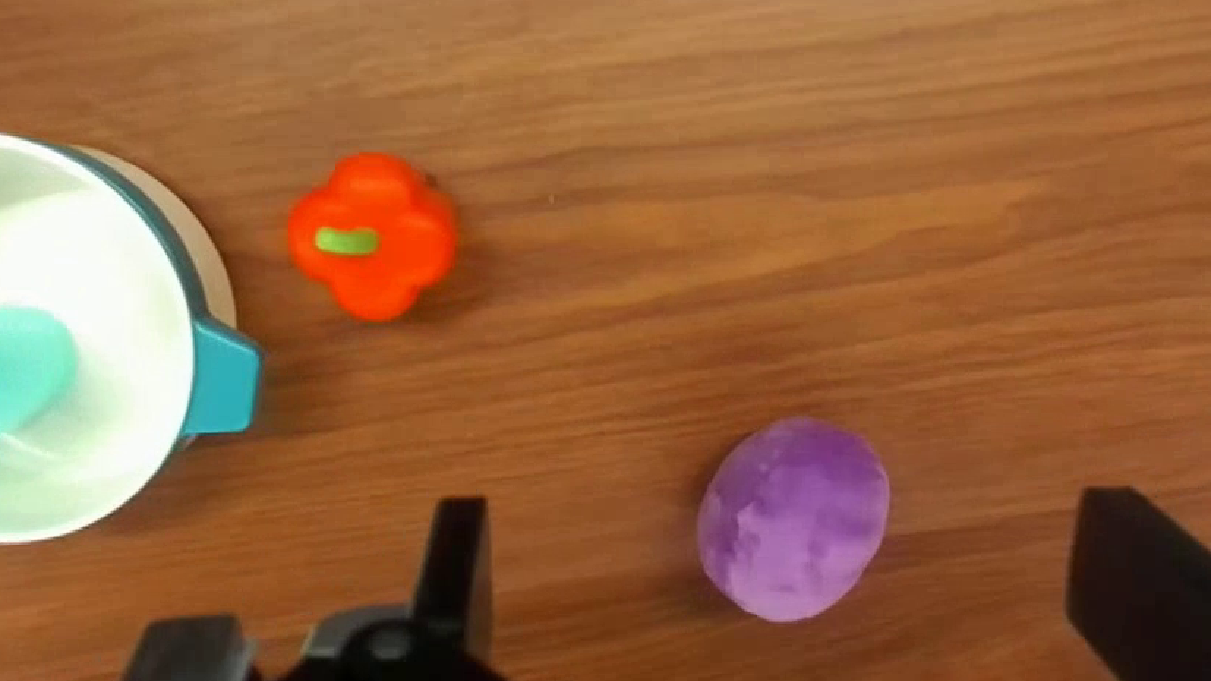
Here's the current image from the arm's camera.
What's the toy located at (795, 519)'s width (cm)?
I'd put it at 5.9 centimetres.

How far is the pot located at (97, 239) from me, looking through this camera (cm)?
36.8 centimetres or so.

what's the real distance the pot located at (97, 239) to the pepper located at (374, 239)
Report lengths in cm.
Looks like 11.8 centimetres.

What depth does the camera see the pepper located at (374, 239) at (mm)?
Somewhere near 315 millimetres.

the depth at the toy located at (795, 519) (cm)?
Depth: 34.9 centimetres.

